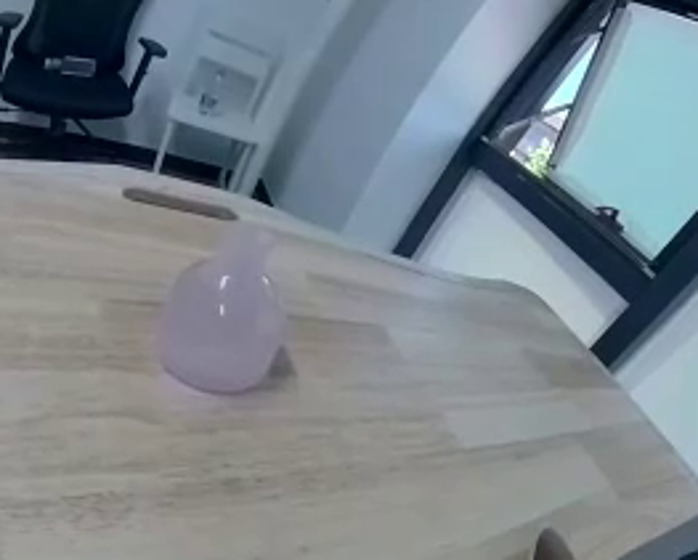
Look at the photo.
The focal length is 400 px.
The camera sees point (141, 489) at a depth of 7.4 inches.
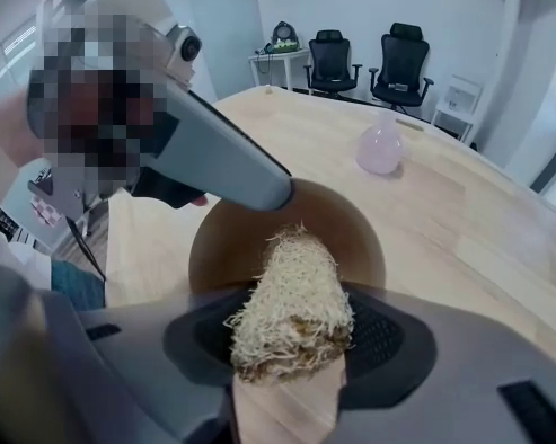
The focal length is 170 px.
The camera sees point (327, 170) at a depth of 10.6 inches.
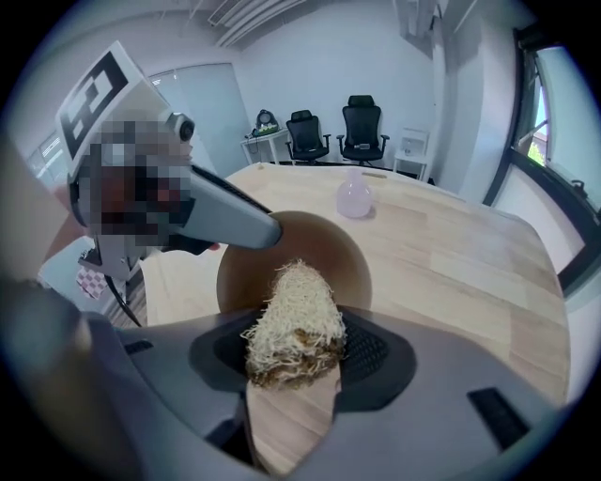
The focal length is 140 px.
The camera sees point (429, 255) at a depth of 7.6 inches.
